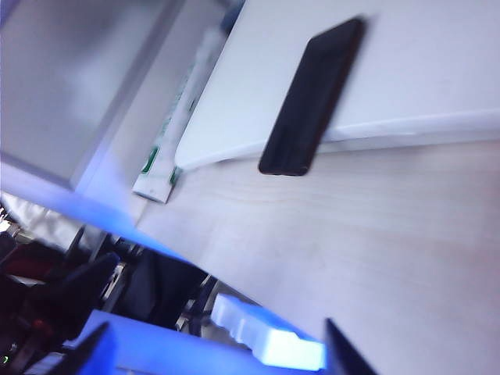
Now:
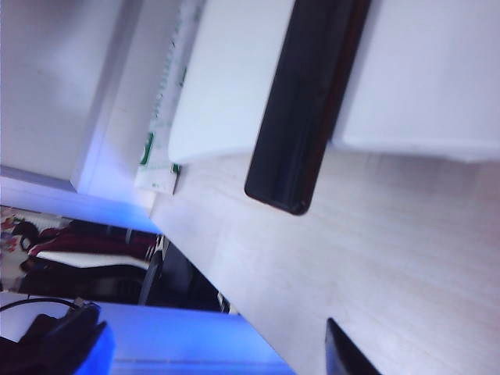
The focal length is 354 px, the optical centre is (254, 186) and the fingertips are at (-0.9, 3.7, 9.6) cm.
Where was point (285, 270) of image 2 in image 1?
[274, 243]
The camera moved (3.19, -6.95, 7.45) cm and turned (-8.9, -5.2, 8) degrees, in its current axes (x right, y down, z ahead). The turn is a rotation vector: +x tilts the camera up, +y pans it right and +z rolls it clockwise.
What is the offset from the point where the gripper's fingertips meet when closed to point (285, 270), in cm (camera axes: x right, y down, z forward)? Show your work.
Same point in image 1: (274, 243)
Lens distortion: small
Without the rotation = (274, 243) rotated by (8.9, 5.2, -8) degrees = (310, 182)
Parallax in y = 182 - 270 = -88 px
Pixels from centre = 182 - 186 = -4 px
Depth = (focal length * move down - pixels from centre * move ahead) / parallax = (354 * (-6.95) - (-4) * 7.45) / (-88) = (-2460.3 - (-29.8)) / (-88) = -2430.5 / (-88) = 27.6 cm
Right of the camera = (x - centre x) * depth / focal length = (285 - 254) * 27.6 / 354 = 2.4 cm
Down from the camera = (y - centre y) * depth / focal length = (270 - 186) * 27.6 / 354 = 6.5 cm
Offset = (right, down, depth) - fingertips = (2.4, 6.5, 27.6) - (-0.9, 3.7, 9.6) = (3.3, 2.8, 18.0) cm
Would closing now pinch that exact spot? no
